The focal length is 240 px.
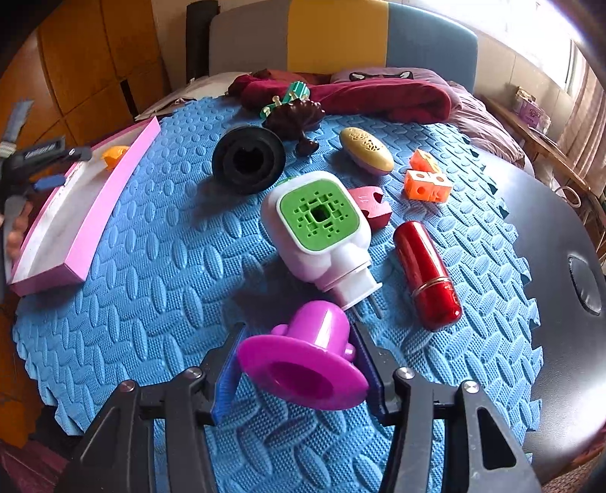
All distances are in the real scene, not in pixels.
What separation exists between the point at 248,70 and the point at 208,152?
83.0cm

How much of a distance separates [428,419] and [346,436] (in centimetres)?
6.3

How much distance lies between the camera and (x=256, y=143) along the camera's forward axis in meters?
0.165

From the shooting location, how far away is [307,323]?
0.094m

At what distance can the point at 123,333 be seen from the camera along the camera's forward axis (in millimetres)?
118

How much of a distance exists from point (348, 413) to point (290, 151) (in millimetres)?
234

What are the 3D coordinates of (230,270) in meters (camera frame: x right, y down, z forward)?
(-0.048, 0.016, 0.148)

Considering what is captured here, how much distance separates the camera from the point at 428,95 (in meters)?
0.238

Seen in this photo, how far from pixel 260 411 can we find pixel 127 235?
0.606 ft

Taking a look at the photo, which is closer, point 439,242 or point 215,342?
point 215,342

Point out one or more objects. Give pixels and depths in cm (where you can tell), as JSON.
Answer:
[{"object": "red cloth", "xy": [380, 98], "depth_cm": 26.5}, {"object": "black ring", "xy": [248, 159]}, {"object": "red cylinder", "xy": [427, 273], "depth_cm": 12.0}, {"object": "dark red block", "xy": [370, 200], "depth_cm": 16.4}, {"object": "blue foam mat", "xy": [150, 273], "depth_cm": 14.6}, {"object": "purple flanged cup", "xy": [303, 358], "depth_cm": 7.3}]

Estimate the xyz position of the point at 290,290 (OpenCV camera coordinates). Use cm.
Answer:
(-0.7, 2.7, 13.9)

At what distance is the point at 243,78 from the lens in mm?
361

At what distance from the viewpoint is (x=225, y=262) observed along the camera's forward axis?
0.500 feet

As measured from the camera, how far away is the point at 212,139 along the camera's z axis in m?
0.263

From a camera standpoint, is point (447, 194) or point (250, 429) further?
point (447, 194)

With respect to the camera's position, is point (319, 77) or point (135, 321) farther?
point (319, 77)

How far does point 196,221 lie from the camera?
17.6 centimetres
